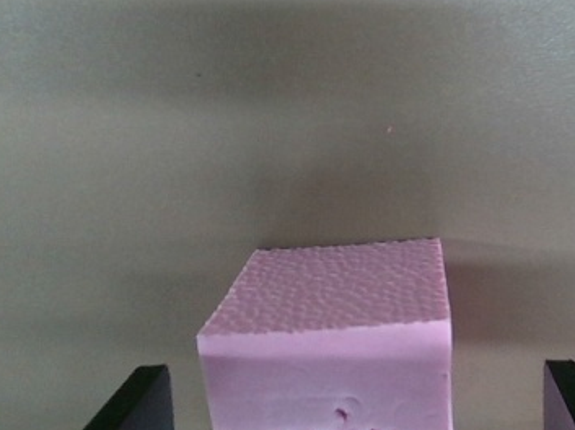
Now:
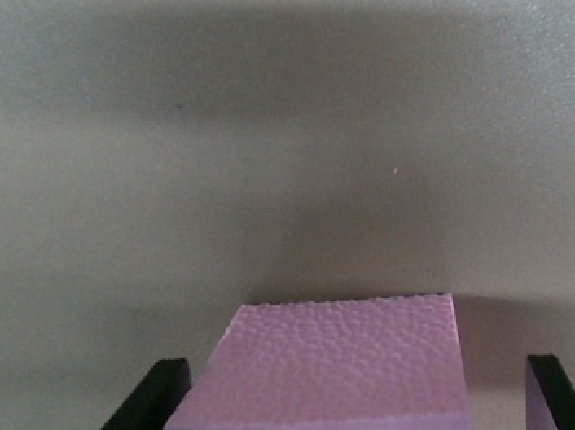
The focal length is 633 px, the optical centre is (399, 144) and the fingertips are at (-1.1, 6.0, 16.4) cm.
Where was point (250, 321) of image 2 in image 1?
[263, 262]
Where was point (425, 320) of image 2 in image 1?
[416, 257]
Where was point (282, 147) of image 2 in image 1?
[288, 113]
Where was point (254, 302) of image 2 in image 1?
[267, 247]
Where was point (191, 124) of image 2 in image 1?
[208, 93]
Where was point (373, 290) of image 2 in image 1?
[371, 237]
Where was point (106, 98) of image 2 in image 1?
[133, 69]
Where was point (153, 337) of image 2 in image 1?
[171, 288]
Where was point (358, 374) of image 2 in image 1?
[357, 297]
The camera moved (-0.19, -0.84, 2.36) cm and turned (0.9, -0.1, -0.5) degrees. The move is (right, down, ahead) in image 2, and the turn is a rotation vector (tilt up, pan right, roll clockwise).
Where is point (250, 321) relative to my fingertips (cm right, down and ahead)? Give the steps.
Match in image 1: (263, 262)
Lens distortion: small
Without the rotation = (263, 262) rotated by (-0.9, 0.1, 0.5) degrees = (263, 271)
Parallax in y = 271 − 321 = -50 px
Pixels from centre = 271 − 144 = 127 px
Depth = (focal length × move down − pixels from centre × move ahead) ÷ parallax = (633 × (-0.84) − 127 × 2.36) ÷ (-50) = (-531.72 − 299.72) ÷ (-50) = -831.44 ÷ (-50) = 16.6 cm
Right of the camera = (x − centre x) × depth ÷ focal length = (250 − 399) × 16.6 ÷ 633 = -3.9 cm
Down from the camera = (y − centre y) × depth ÷ focal length = (321 − 144) × 16.6 ÷ 633 = 4.6 cm
Offset = (right, down, depth) − fingertips = (-3.9, 4.6, 16.6) − (-1.1, 6.0, 16.4) = (-2.8, -1.4, 0.2) cm
Would closing now pinch that exact spot? maybe
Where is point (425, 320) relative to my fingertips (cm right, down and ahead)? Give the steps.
Match in image 1: (416, 257)
Lens distortion: small
Without the rotation = (416, 257) rotated by (-0.9, 0.1, 0.5) degrees = (416, 267)
Parallax in y = 267 − 320 = -53 px
Pixels from centre = 267 − 144 = 123 px
Depth = (focal length × move down − pixels from centre × move ahead) ÷ parallax = (633 × (-0.84) − 123 × 2.36) ÷ (-53) = (-531.72 − 290.28) ÷ (-53) = -822 ÷ (-53) = 15.5 cm
Right of the camera = (x − centre x) × depth ÷ focal length = (425 − 399) × 15.5 ÷ 633 = 0.6 cm
Down from the camera = (y − centre y) × depth ÷ focal length = (320 − 144) × 15.5 ÷ 633 = 4.3 cm
Offset = (right, down, depth) − fingertips = (0.6, 4.3, 15.5) − (-1.1, 6.0, 16.4) = (1.7, -1.7, -0.9) cm
Would closing now pinch that exact spot? maybe
